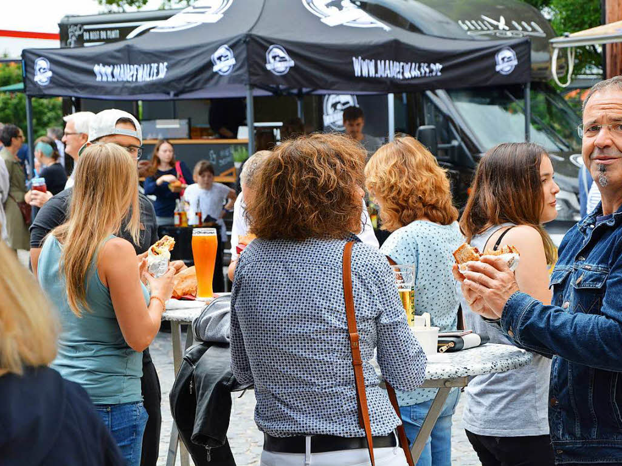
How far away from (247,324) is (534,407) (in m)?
1.13

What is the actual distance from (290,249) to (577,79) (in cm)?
1559

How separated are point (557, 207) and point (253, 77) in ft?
11.2

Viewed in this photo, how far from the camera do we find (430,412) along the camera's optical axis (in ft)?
8.47

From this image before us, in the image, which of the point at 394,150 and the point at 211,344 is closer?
the point at 211,344

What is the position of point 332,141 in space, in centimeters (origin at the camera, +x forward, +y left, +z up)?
(221, -6, 26)

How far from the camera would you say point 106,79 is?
23.5ft

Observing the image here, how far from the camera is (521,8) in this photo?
10.1m

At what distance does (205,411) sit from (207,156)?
29.3ft

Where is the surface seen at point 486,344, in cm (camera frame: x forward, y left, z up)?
(267, -61, -39)

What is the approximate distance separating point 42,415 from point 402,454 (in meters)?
1.19

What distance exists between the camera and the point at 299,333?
6.74 ft

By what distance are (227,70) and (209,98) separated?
465 centimetres

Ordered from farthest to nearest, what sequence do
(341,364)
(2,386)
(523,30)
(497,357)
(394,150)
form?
(523,30) > (394,150) > (497,357) > (341,364) > (2,386)

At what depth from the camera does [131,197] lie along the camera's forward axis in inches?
113

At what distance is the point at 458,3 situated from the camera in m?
9.67

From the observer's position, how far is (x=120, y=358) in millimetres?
2783

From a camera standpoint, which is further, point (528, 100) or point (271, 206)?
point (528, 100)

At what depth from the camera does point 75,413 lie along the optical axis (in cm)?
129

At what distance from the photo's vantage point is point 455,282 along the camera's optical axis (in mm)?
3221

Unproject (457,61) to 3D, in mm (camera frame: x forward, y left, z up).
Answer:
(7282, -1392, 1634)

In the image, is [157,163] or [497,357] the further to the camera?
[157,163]

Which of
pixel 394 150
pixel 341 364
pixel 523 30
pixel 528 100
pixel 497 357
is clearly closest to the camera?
pixel 341 364
